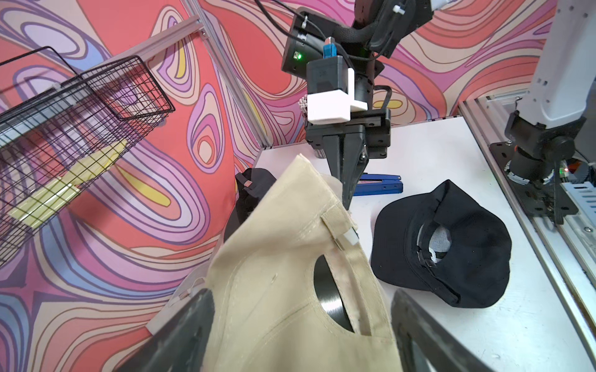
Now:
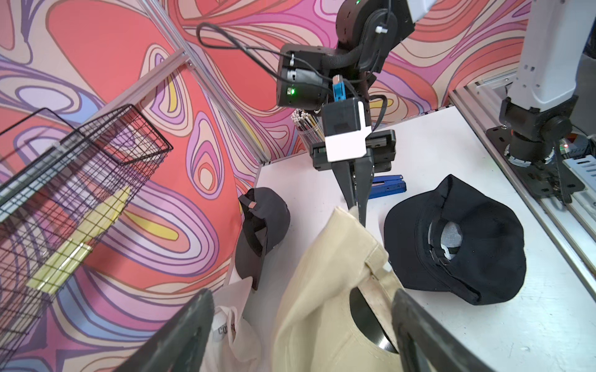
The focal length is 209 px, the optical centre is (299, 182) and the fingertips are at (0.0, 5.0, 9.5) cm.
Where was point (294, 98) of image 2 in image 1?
[299, 63]
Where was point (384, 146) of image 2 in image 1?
[378, 126]
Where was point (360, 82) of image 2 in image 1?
[368, 62]
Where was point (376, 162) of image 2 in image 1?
[370, 145]
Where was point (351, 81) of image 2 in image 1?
[359, 58]
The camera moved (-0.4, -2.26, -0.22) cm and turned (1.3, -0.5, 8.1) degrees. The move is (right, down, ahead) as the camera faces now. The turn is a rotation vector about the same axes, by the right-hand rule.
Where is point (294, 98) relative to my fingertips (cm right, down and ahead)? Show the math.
Same point in image 1: (299, 63)
Lens distortion: small, but non-square pixels can throw off triangulation
Depth ≈ 26.0 cm
Right of the camera ≈ -0.6 cm
Down from the camera ≈ -9.9 cm
Offset = (right, down, depth) − fingertips = (-0.6, -9.9, 26.0) − (0.0, 5.0, 9.5) = (-0.6, -14.9, 16.5) cm
Between the fingers? no
